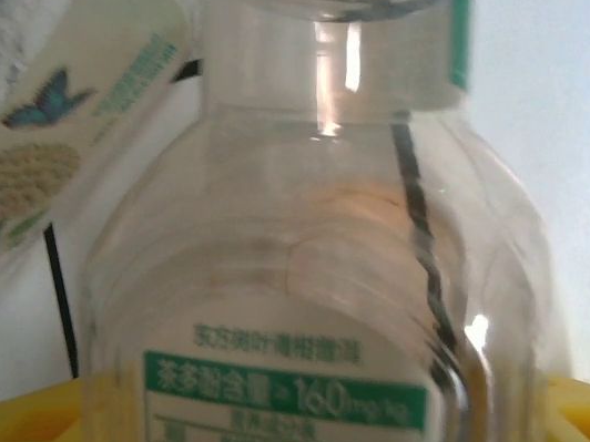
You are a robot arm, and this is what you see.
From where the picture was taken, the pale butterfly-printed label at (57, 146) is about 3 inches away.
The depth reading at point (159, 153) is 4 inches.
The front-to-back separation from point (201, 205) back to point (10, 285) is 1 inch.
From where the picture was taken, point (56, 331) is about 5 inches away.
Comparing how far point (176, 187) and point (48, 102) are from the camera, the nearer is point (48, 102).
